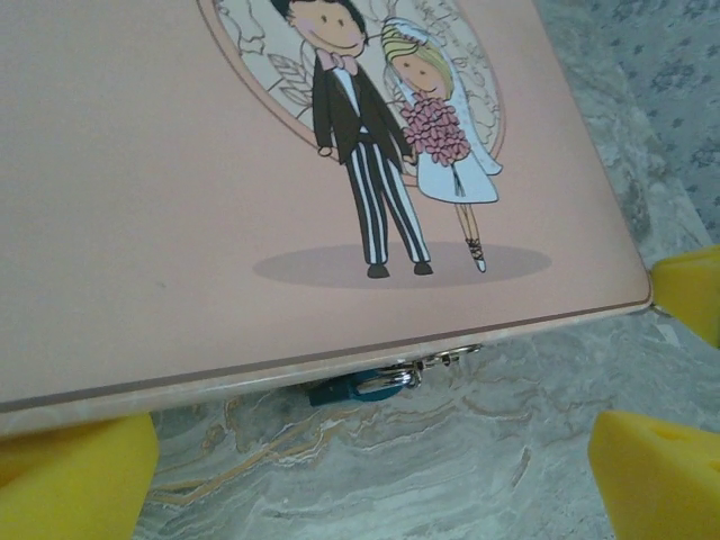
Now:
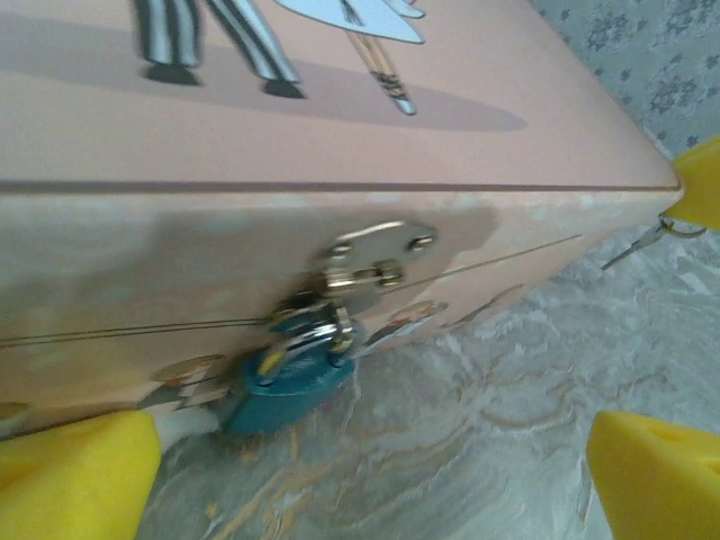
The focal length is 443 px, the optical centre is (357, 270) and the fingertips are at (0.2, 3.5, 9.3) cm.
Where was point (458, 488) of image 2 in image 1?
[435, 444]
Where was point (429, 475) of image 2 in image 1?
[418, 430]
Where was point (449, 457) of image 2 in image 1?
[434, 422]
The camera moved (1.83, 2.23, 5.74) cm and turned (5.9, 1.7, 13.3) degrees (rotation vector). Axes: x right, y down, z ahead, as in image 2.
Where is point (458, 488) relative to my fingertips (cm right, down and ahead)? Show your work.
Same point in image 1: (435, 444)
Lens distortion: small
Without the rotation = (435, 444) rotated by (-5.9, -1.7, -13.3) degrees = (470, 475)
Parallax in y = 475 − 488 = -13 px
Pixels from centre = 475 − 270 = 205 px
Depth = (focal length × move down − pixels from centre × move ahead) ÷ parallax = (443 × 2.23 − 205 × 5.74) ÷ (-13) = (987.89 − 1176.7) ÷ (-13) = -188.81 ÷ (-13) = 14.5 cm
Right of the camera = (x − centre x) × depth ÷ focal length = (458 − 357) × 14.5 ÷ 443 = 3.3 cm
Down from the camera = (y − centre y) × depth ÷ focal length = (488 − 270) × 14.5 ÷ 443 = 7.1 cm
Offset = (right, down, depth) − fingertips = (3.3, 7.1, 14.5) − (0.2, 3.5, 9.3) = (3.1, 3.6, 5.2) cm
Would the fingertips close on that exact spot? no
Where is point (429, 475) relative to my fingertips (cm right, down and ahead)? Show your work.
Same point in image 1: (418, 430)
Lens distortion: small
Without the rotation = (418, 430) rotated by (-5.9, -1.7, -13.3) degrees = (449, 465)
Parallax in x = 449 − 429 = 20 px
Pixels from centre = 449 − 357 = 92 px
Depth = (focal length × move right − pixels from centre × move ahead) ÷ parallax = (443 × 1.83 − 92 × 5.74) ÷ 20 = (810.69 − 528.08) ÷ 20 = 282.61 ÷ 20 = 14.1 cm
Right of the camera = (x − centre x) × depth ÷ focal length = (429 − 357) × 14.1 ÷ 443 = 2.3 cm
Down from the camera = (y − centre y) × depth ÷ focal length = (475 − 270) × 14.1 ÷ 443 = 6.5 cm
Offset = (right, down, depth) − fingertips = (2.3, 6.5, 14.1) − (0.2, 3.5, 9.3) = (2.1, 3.0, 4.8) cm
Would the fingertips close on that exact spot? no
